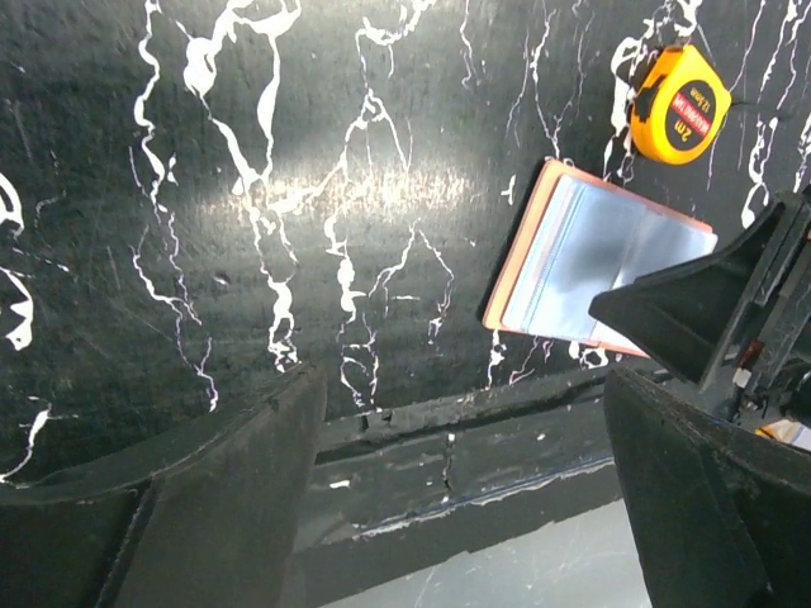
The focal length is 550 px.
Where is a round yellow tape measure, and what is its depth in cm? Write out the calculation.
Location: (683, 95)
Endpoints: (652, 158), (706, 61)
Span in the image = sqrt((706 - 652)^2 + (158 - 61)^2) = 111 px
True span: about 6.0 cm
Distance = focal length * true span / span in the image = 550 * 6.0 / 111 = 29.7 cm
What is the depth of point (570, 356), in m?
0.385
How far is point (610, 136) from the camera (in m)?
0.321
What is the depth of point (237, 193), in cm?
24.1
